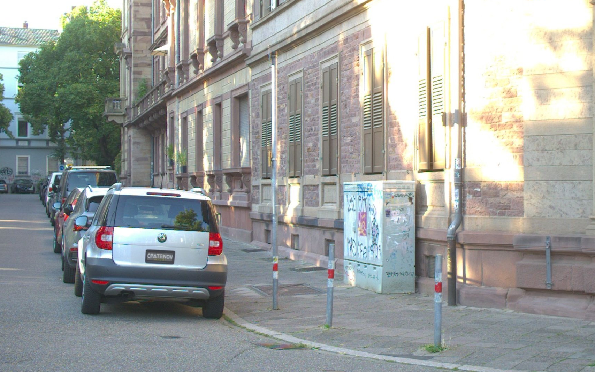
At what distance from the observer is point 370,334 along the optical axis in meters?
13.3

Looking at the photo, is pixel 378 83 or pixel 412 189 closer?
pixel 412 189

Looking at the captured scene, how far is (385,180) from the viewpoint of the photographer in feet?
63.3

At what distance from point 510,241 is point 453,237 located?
126 cm

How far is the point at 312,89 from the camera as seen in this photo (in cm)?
2425

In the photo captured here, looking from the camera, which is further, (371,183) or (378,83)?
(378,83)

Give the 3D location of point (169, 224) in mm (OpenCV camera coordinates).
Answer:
(-1566, 472, 14641)

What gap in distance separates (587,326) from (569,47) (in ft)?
10.8

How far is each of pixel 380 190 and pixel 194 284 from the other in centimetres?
401

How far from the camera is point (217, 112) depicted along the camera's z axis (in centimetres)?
3597

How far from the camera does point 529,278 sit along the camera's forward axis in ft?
48.0

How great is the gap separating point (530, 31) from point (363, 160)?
20.8 feet

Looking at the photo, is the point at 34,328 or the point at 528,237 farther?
the point at 528,237

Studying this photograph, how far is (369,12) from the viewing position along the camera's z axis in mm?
20123

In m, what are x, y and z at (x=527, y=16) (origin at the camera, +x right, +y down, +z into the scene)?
(2.86, -2.09, 14.88)

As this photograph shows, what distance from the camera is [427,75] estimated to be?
1709cm

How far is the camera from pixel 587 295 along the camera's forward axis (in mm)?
14112

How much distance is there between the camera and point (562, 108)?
14.4 m

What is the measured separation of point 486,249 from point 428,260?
2027 mm

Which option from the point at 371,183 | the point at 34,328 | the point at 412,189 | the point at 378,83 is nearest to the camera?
the point at 34,328

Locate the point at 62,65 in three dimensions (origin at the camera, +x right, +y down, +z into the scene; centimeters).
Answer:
(-1540, -784, 7838)

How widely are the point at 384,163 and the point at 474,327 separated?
6.15 meters

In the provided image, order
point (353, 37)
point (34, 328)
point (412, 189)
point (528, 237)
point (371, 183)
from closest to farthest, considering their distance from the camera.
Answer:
1. point (34, 328)
2. point (528, 237)
3. point (412, 189)
4. point (371, 183)
5. point (353, 37)
